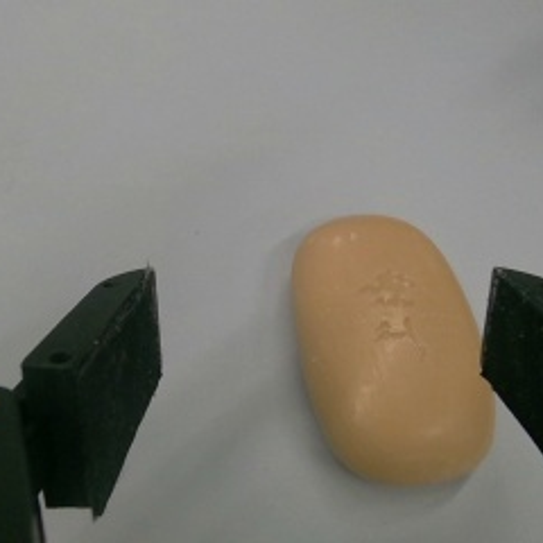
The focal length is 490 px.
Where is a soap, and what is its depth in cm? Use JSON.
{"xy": [390, 345], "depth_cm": 14.4}
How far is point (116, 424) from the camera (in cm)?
7.7
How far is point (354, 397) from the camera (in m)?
0.138
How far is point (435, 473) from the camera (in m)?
0.134
